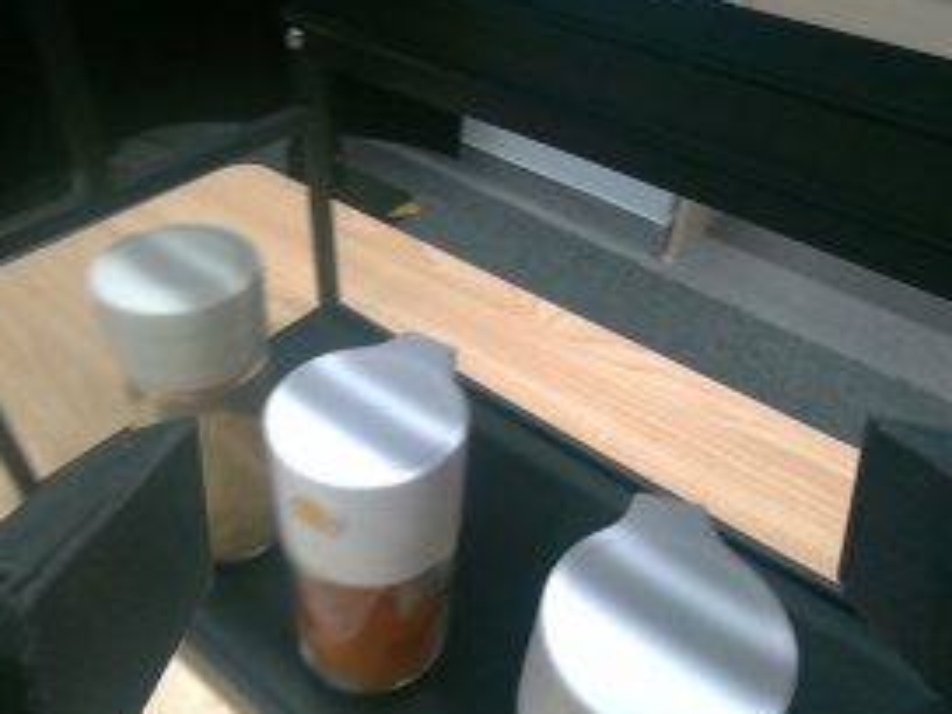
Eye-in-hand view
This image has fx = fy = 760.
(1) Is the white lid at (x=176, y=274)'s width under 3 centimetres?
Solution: no
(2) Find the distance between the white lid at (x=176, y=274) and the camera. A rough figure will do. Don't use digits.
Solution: twenty-six centimetres
